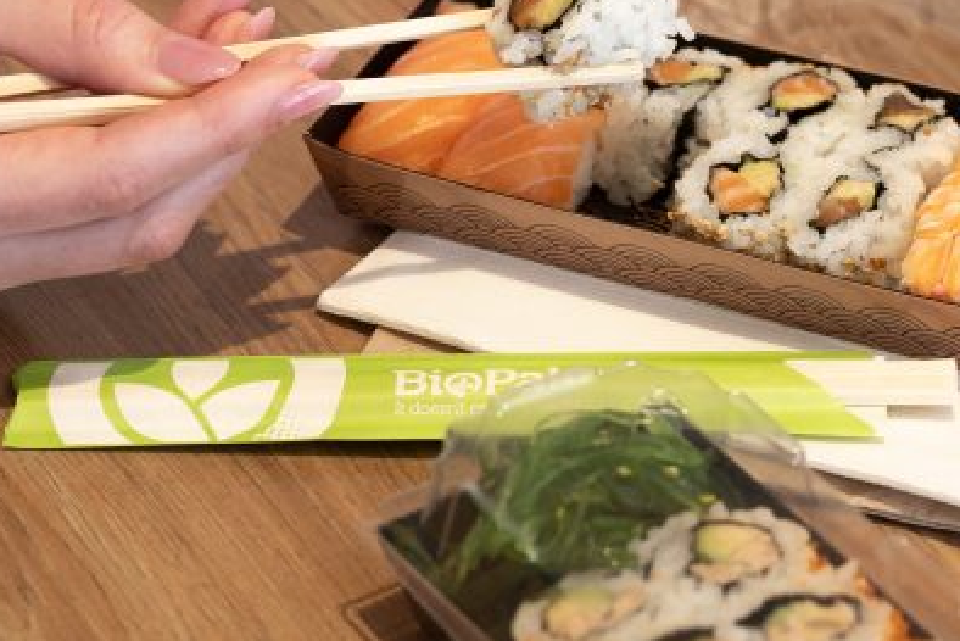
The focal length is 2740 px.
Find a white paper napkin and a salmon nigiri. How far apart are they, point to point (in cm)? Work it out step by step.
White paper napkin: pixel (912, 452), depth ≈ 57.0 cm
Salmon nigiri: pixel (422, 118), depth ≈ 63.2 cm
Gap in the image plane ≈ 12.8 cm
Depth gap = 63.2 - 57.0 = 6.2 cm
Total distance = √(gap in the image plane² + depth gap²) = √(12.8² + 6.2²) = 14.2 cm
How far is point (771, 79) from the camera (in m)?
0.64
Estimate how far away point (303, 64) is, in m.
0.58
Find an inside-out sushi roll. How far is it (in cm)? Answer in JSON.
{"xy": [585, 6], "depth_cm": 59.2}
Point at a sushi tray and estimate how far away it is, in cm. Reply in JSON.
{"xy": [819, 288], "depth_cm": 58.7}
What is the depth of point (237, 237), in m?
0.64
